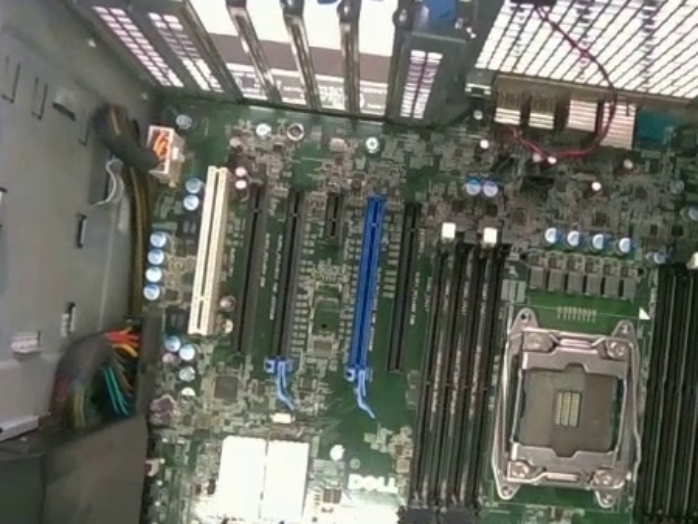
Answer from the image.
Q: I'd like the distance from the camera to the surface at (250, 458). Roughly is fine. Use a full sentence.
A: The distance from the camera to the surface at (250, 458) is 32 centimeters.
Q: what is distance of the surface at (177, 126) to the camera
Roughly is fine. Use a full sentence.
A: Looking through the camera, the surface at (177, 126) is about 34 centimeters away.
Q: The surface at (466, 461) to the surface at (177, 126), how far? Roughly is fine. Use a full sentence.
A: Measured in 3D, the distance from the surface at (466, 461) to the surface at (177, 126) is 23 centimeters.
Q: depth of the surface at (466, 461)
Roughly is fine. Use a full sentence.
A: The z-distance from the camera to the surface at (466, 461) is 32 centimeters.
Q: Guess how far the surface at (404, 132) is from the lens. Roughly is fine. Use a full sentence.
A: The camera is separated from the surface at (404, 132) by 33 centimeters.
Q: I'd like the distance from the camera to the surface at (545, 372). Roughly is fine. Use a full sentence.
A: From the viewpoint of this photo, the surface at (545, 372) is 32 centimeters away.
